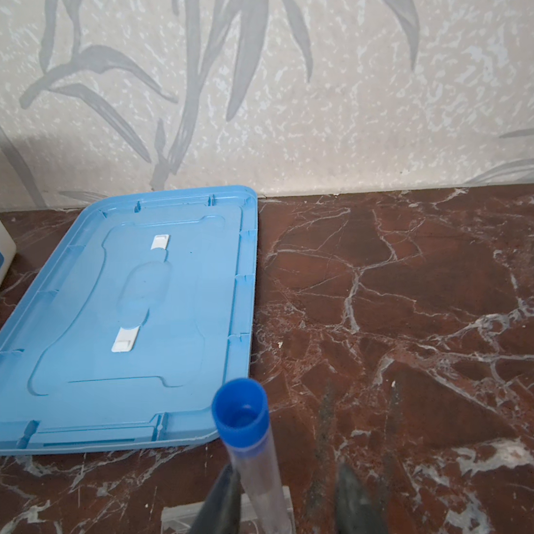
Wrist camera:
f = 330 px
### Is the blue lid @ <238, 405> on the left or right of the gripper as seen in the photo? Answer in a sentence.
The answer is left.

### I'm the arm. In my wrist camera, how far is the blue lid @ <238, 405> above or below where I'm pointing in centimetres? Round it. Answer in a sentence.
Go 2 centimetres up.

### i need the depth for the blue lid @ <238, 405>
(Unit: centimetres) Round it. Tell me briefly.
9 centimetres from the camera.

